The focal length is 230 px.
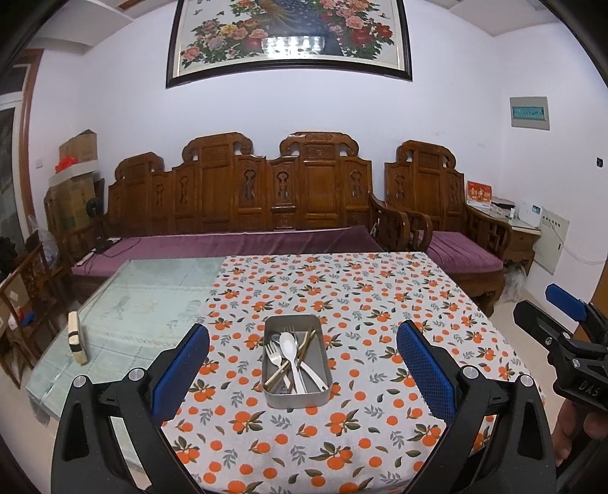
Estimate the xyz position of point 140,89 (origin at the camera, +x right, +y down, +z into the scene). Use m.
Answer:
(-1.303, -1.349, 1.139)

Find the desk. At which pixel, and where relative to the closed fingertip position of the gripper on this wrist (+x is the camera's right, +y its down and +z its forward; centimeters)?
[342, 448], offset (6.3, 27.2, 15.0)

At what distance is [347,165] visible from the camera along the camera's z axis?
145.5 centimetres

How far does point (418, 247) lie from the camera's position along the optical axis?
106.5 centimetres

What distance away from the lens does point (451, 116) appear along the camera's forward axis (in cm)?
130.5

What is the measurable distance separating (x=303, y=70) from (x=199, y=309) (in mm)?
1563

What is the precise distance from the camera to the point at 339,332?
54.0 centimetres

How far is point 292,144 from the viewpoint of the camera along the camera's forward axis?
4.640 feet

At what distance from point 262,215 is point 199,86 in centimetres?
109.4

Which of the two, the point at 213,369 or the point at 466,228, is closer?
the point at 213,369

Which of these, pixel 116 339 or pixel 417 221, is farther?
pixel 417 221

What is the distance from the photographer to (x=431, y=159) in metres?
1.425

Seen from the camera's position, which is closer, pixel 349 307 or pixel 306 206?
pixel 349 307

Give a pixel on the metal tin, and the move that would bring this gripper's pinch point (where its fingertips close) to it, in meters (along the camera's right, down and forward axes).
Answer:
[297,397], offset (-0.010, 0.197, 0.209)

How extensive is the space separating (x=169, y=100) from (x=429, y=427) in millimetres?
2131

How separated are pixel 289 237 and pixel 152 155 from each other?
124.7cm

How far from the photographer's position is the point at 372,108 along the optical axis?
1.324 metres

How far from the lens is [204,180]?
57.07 inches

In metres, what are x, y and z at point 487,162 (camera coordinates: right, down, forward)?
(1.560, -0.813, 1.403)
